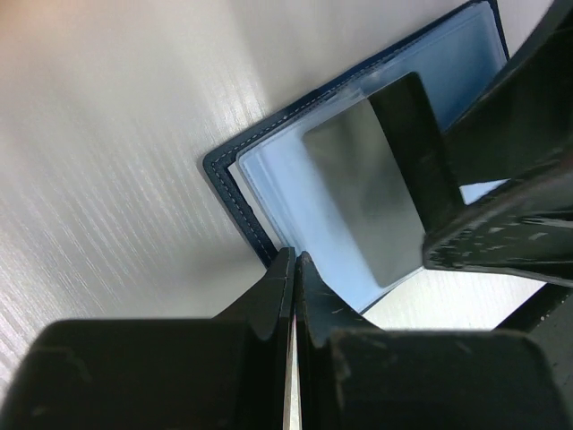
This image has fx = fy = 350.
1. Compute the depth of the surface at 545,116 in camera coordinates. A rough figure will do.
14 centimeters.
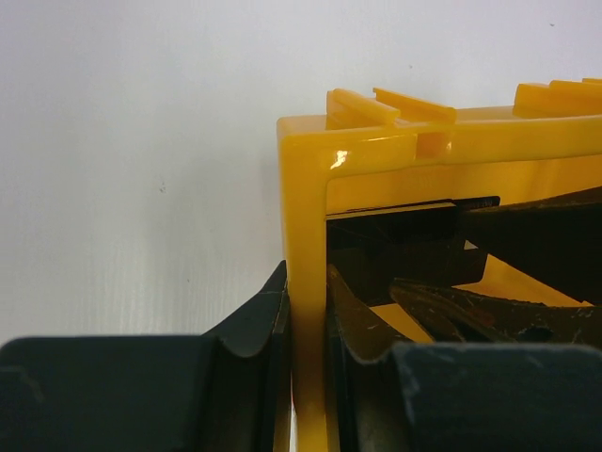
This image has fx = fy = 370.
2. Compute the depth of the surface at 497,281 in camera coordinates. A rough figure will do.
21 centimeters.
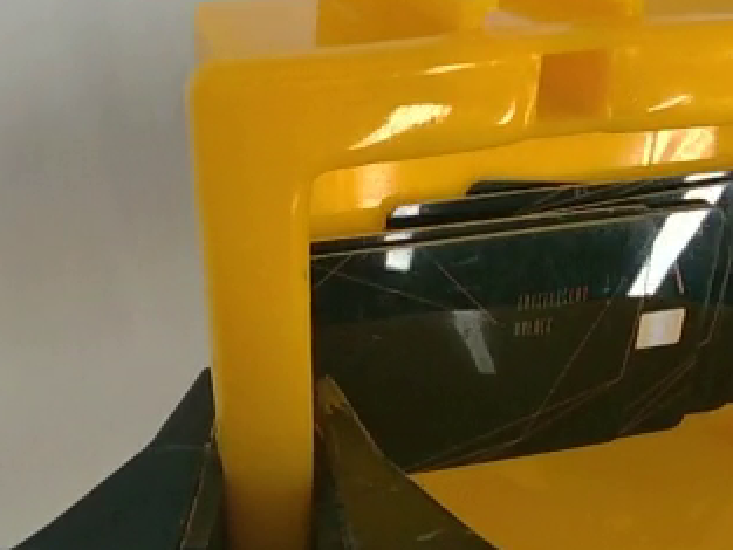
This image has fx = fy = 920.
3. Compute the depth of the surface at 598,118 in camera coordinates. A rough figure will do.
10 centimeters.
